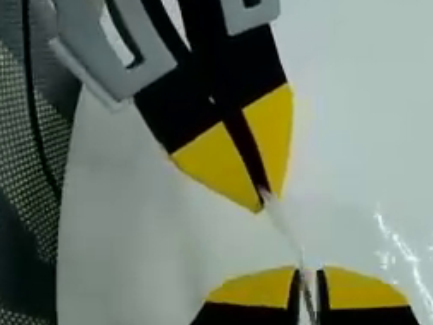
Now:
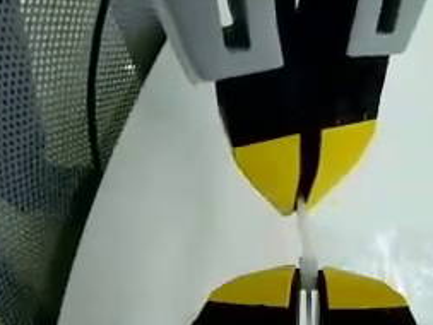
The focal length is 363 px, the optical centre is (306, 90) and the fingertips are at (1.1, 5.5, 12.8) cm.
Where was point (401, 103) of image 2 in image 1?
[332, 81]
